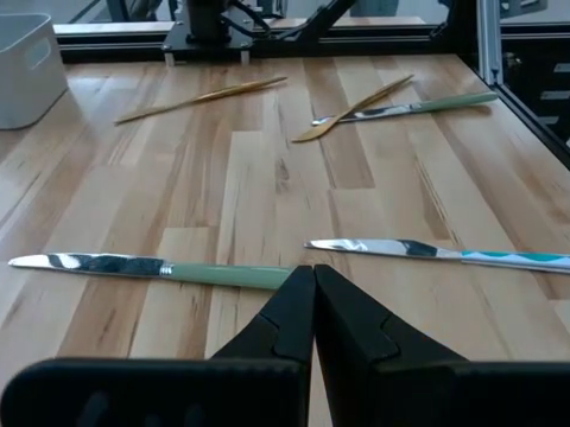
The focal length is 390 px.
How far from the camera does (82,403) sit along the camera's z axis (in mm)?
34

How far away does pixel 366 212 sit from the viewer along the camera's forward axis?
312mm

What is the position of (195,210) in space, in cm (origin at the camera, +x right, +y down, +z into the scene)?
(-7.4, -0.2, 31.7)

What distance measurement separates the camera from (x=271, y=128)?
412 mm

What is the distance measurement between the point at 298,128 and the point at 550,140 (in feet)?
0.84

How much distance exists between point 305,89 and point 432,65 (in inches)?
7.55

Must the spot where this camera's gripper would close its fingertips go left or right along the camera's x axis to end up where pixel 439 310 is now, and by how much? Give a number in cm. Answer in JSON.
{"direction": "right", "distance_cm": 8.9}

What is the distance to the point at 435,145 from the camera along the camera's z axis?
386 millimetres

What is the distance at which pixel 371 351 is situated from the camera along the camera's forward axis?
6.1cm

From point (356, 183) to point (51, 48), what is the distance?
391 millimetres

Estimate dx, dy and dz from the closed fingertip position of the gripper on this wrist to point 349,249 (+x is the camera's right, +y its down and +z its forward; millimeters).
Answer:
(38, 6, 172)

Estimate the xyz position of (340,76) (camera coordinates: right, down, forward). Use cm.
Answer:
(7.3, -18.1, 51.0)

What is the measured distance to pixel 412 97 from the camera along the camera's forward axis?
1.512ft

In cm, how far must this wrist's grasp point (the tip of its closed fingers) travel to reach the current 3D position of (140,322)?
17.1

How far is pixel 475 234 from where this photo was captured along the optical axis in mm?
293

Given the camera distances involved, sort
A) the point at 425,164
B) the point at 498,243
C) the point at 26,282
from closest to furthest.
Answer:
the point at 26,282 → the point at 498,243 → the point at 425,164

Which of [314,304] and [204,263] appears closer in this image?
[314,304]

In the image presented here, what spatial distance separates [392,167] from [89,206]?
26.9 centimetres

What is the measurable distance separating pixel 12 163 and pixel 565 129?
2.568ft

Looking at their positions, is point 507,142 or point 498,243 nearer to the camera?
point 498,243

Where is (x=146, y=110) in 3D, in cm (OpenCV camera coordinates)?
(-16.1, -12.0, 44.6)

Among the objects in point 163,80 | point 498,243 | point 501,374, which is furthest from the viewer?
point 163,80

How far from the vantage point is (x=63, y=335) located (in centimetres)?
23.3

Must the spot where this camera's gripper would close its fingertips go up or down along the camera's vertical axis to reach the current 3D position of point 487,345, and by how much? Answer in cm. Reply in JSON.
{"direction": "down", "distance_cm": 5.8}

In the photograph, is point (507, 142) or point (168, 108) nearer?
point (507, 142)

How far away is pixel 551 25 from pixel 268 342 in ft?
2.39

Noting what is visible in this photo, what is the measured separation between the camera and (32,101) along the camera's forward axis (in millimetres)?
412
